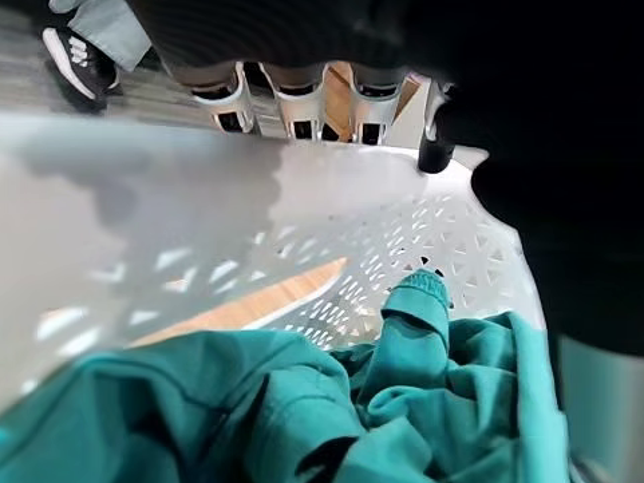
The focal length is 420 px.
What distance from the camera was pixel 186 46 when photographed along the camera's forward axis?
8.0 centimetres

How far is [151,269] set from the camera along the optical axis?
9.5cm

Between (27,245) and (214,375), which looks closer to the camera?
(27,245)

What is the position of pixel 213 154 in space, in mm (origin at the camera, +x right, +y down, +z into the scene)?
(-24, -20, 96)

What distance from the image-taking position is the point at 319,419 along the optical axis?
11.2 centimetres

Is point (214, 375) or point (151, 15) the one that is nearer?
point (151, 15)

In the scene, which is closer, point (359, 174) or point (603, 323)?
point (603, 323)

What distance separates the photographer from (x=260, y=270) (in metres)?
0.130

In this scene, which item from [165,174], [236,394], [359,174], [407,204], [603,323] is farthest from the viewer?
[407,204]

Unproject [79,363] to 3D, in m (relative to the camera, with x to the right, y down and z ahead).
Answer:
(-0.047, 0.023, 0.084)

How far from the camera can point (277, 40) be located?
0.075 meters

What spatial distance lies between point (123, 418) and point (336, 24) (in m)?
0.092

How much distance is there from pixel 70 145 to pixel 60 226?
15 millimetres

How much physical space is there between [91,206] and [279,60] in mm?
44

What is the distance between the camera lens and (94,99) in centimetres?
95.2

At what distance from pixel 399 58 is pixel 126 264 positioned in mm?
67

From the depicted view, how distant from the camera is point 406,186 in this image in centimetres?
18.7

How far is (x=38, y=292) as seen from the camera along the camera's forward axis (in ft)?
0.255

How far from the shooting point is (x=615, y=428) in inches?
2.68

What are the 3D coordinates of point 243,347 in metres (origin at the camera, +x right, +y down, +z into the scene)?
(-0.022, 0.030, 0.119)

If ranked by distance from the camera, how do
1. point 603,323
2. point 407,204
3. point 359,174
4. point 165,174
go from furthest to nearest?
point 407,204 > point 359,174 > point 165,174 > point 603,323

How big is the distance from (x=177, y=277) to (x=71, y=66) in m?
1.027

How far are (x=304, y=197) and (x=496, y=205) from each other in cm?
7.7
